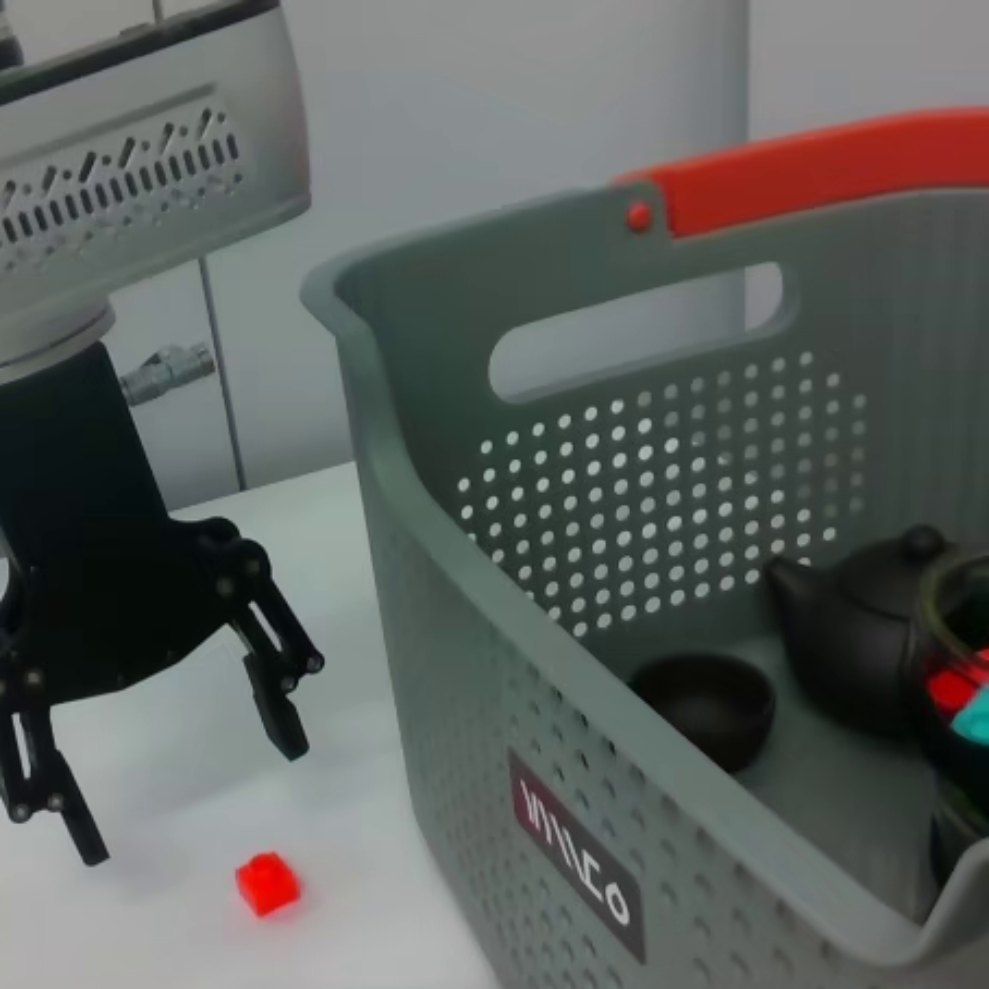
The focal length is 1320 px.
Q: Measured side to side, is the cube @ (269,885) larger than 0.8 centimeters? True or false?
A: True
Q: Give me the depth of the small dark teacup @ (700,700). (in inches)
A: 18.3 inches
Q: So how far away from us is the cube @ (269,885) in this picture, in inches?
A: 16.8 inches
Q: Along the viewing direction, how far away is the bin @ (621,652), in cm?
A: 49.2 centimeters
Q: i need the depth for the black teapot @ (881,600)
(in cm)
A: 44.6 centimeters
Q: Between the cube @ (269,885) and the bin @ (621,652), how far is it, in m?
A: 0.160 meters
